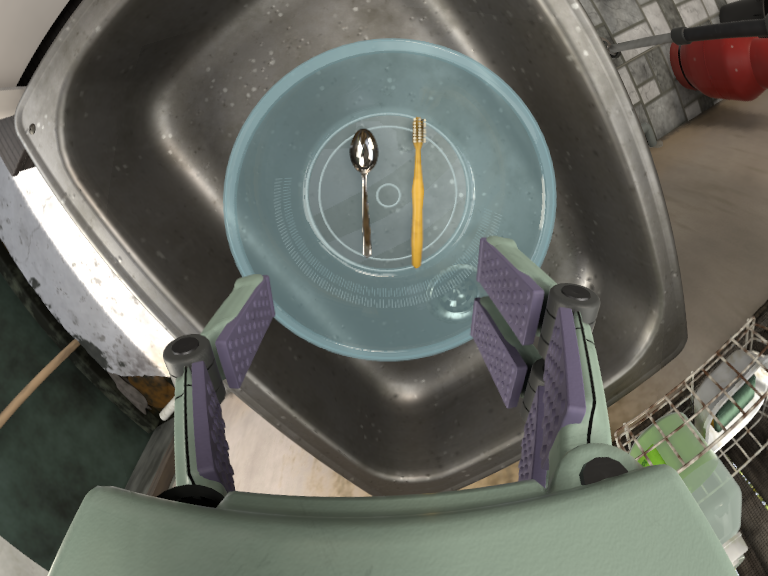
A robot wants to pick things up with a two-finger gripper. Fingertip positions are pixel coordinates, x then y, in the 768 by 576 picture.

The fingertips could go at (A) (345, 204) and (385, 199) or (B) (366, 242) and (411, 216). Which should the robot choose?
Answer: A

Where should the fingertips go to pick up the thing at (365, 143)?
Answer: [[352, 196], [378, 196]]

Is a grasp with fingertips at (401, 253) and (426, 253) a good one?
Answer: No

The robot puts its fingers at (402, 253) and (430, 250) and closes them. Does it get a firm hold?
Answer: No

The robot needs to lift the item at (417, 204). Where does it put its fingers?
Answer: [[401, 194], [432, 194]]

